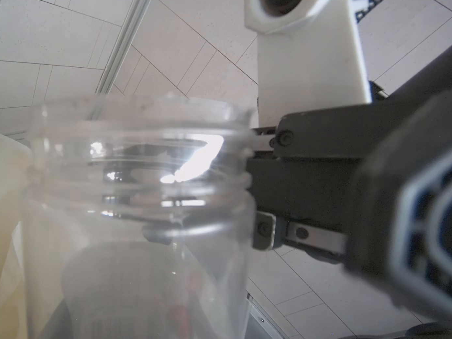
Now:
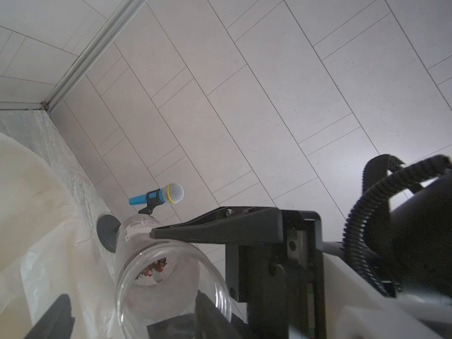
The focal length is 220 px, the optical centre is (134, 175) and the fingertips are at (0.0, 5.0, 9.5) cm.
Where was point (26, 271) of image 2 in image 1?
[17, 242]
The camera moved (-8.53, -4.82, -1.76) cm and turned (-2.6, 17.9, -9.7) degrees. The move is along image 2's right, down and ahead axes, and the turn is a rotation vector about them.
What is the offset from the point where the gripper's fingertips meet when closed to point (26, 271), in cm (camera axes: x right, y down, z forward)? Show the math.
In image 1: (17, 242)
Lens distortion: small
Without the rotation = (17, 242) rotated by (2.6, -17.9, 9.7) degrees = (-103, 215)
Disparity in x = -103 − 26 = -129 px
Pixels from centre = -103 − 134 = -237 px
Depth = (focal length × move right − pixels from centre × move ahead) / disparity = (220 × (-8.53) − (-237) × (-1.76)) / (-129) = (-1876.6 − 417.12) / (-129) = -2293.72 / (-129) = 17.8 cm
Right of the camera ≈ -8.7 cm
Down from the camera ≈ 7.3 cm
Offset = (right, down, depth) − fingertips = (-8.7, 7.3, 17.8) − (0.0, 5.0, 9.5) = (-8.7, 2.3, 8.3) cm
Between the fingers? no
